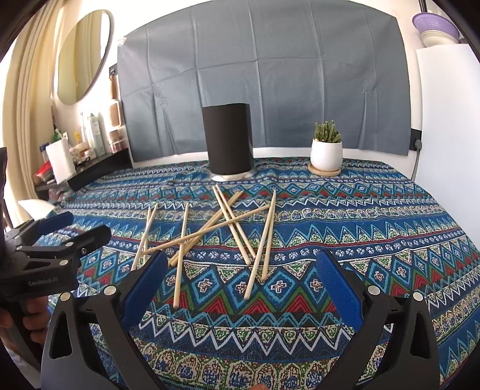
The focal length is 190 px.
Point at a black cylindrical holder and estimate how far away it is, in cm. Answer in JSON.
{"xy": [227, 124], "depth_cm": 35.1}
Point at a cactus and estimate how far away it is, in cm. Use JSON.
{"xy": [325, 132], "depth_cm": 36.0}
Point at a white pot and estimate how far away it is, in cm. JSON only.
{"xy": [325, 156], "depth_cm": 36.6}
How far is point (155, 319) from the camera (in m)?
0.130
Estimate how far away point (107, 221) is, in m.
0.288
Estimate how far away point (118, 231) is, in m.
0.258
